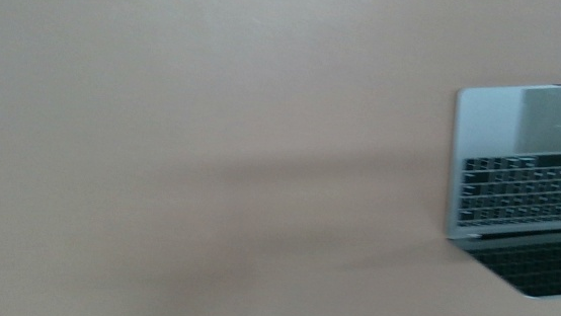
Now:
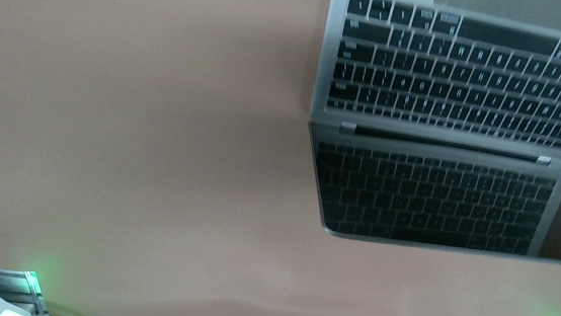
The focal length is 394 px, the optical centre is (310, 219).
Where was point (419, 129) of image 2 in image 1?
[522, 226]
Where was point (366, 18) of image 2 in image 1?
[475, 171]
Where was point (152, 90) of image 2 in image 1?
[344, 242]
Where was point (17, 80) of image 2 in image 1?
[260, 255]
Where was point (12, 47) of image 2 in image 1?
[261, 235]
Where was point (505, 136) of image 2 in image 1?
out of view
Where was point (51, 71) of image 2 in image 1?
[282, 244]
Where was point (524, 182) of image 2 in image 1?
out of view
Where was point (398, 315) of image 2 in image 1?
out of view
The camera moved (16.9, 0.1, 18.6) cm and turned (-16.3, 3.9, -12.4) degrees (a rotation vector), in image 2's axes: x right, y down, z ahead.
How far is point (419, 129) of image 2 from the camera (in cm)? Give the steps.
Match in image 1: (522, 226)
Lens distortion: small
Corrected for the turn = (522, 226) rotated by (16.3, -3.9, 12.4) degrees = (498, 157)
Shift in x = 498 − 419 = 79 px
Pixels from centre = 498 − 310 = 188 px
Depth = (focal length × move right − pixels from centre × move ahead) ÷ shift = (394 × 16.9 − 188 × 18.6) ÷ 79 = (6658.6 − 3496.8) ÷ 79 = 3161.8 ÷ 79 = 40.0 cm
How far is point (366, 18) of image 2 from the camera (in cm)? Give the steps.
Match in image 1: (475, 171)
Lens distortion: small
Corrected for the turn = (475, 171) rotated by (16.3, -3.9, 12.4) degrees = (473, 90)
Shift in x = 473 − 366 = 107 px
Pixels from centre = 473 − 310 = 163 px
Depth = (focal length × move right − pixels from centre × move ahead) ÷ shift = (394 × 16.9 − 163 × 18.6) ÷ 107 = (6658.6 − 3031.8) ÷ 107 = 3626.8 ÷ 107 = 33.9 cm
